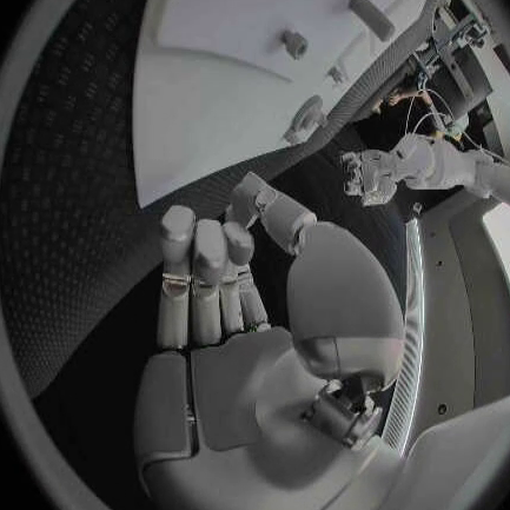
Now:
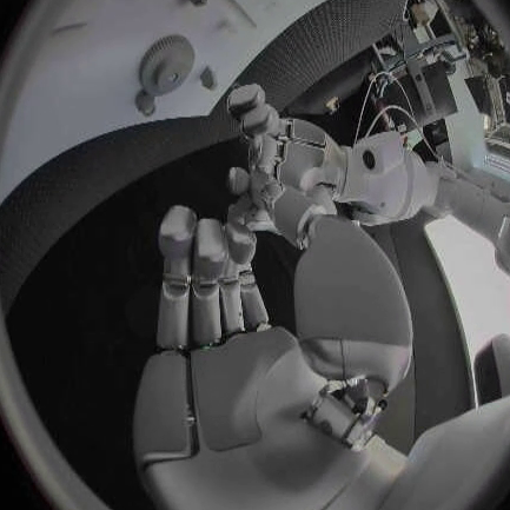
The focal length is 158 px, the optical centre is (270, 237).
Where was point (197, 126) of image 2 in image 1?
[295, 150]
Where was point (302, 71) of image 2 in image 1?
[362, 95]
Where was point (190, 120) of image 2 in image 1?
[294, 147]
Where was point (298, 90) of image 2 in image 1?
[357, 108]
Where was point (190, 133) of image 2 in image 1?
[290, 156]
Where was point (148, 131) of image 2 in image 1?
[274, 156]
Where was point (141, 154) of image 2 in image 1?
[263, 173]
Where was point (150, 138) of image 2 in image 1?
[272, 161]
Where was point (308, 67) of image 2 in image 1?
[366, 91]
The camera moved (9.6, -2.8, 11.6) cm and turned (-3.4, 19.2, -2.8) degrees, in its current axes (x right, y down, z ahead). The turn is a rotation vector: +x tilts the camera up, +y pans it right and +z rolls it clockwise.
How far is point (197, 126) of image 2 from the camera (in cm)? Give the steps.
Same point in image 1: (295, 150)
Lens distortion: too large to triangulate
Estimated depth ≈ 28.2 cm
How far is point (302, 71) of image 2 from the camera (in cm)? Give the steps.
Same point in image 1: (362, 95)
Lens distortion: too large to triangulate
Estimated depth ≈ 34.7 cm
